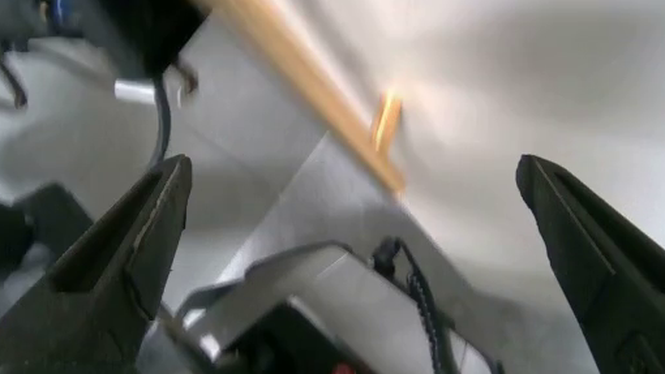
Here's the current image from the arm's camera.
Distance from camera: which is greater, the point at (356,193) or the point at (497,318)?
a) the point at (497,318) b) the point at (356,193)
b

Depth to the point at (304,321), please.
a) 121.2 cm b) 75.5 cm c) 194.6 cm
b

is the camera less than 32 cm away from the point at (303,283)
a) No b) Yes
a

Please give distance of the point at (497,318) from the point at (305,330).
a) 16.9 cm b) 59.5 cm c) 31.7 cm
c

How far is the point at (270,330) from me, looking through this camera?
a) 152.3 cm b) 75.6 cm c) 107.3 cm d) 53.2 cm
b

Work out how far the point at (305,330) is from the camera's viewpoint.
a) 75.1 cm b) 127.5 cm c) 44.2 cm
a

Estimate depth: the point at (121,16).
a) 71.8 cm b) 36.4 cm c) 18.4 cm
c

